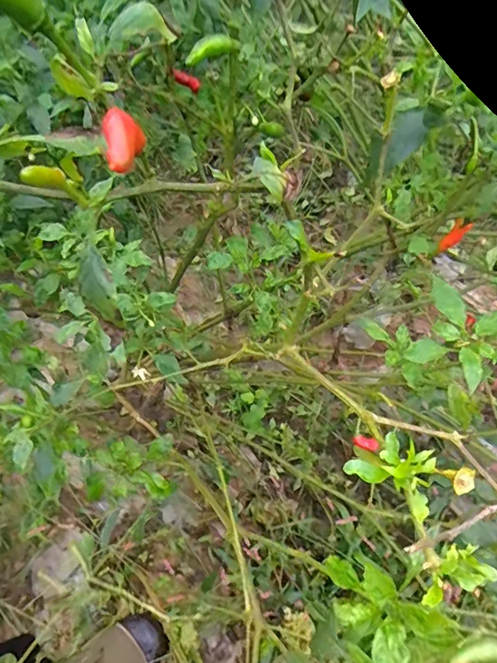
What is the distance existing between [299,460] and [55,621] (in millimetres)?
498

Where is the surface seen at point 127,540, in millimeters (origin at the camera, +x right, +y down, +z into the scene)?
(-188, 325, 713)

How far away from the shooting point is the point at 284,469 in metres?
0.936

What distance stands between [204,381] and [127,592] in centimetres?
40.5

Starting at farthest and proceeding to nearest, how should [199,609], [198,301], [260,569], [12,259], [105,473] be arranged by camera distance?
1. [198,301]
2. [260,569]
3. [199,609]
4. [105,473]
5. [12,259]

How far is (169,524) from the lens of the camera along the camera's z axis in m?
0.718

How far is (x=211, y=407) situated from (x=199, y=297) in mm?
336

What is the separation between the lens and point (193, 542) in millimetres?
717

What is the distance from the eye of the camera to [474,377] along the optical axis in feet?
0.942

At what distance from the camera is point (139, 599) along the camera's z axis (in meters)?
0.679

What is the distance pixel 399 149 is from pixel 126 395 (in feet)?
2.402

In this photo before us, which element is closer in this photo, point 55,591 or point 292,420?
point 55,591

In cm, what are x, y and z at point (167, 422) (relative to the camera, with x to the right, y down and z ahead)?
(-15.3, 17.1, 86.3)

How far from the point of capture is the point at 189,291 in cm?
119.6

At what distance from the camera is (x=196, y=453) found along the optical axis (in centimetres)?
85.3

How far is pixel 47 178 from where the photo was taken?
0.316 ft

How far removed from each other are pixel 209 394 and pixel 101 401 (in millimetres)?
221

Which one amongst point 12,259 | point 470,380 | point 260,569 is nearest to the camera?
point 470,380

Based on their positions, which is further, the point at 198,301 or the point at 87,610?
the point at 198,301

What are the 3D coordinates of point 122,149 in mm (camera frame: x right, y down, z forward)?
(-28, -41, 103)

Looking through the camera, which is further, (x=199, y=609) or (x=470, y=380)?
(x=199, y=609)

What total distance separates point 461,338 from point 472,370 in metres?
0.035

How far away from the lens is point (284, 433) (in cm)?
95.5
